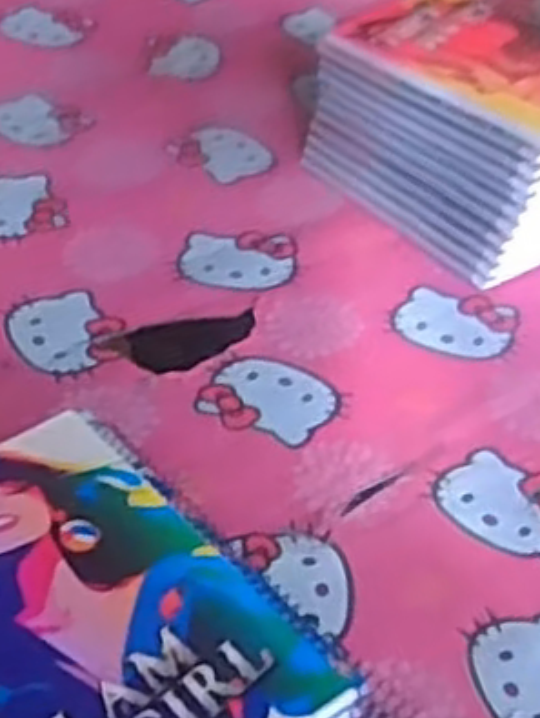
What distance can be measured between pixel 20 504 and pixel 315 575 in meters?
0.19

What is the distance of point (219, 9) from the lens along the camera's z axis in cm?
120.6

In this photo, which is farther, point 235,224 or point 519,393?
point 235,224

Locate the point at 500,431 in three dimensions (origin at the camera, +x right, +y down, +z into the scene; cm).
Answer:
(14.5, 4.7, 77.3)

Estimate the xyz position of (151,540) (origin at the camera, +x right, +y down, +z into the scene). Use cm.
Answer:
(-5.2, 7.9, 52.3)

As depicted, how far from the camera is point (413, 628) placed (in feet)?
2.09

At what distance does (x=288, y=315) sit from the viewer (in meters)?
0.83

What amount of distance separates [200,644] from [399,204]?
49.6 cm

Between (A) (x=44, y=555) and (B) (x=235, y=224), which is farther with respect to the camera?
(B) (x=235, y=224)

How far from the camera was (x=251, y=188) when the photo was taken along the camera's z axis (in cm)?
96.4

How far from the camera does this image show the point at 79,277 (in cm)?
84.7

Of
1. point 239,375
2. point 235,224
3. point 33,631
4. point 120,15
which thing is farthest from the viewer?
point 120,15

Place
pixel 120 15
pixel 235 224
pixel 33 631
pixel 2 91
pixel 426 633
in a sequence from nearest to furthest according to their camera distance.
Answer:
pixel 33 631 < pixel 426 633 < pixel 235 224 < pixel 2 91 < pixel 120 15

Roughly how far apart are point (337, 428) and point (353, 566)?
4.43 inches

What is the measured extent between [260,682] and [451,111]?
1.597ft

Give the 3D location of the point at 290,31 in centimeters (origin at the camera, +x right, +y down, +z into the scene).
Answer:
(1.8, -30.7, 117.9)

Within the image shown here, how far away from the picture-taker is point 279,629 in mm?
497

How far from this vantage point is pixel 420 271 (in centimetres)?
89.0

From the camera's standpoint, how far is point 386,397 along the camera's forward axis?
783mm

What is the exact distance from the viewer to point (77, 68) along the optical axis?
1090 millimetres

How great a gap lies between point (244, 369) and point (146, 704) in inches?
13.73

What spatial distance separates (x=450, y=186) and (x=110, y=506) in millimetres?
428

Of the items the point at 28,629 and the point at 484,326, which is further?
the point at 484,326
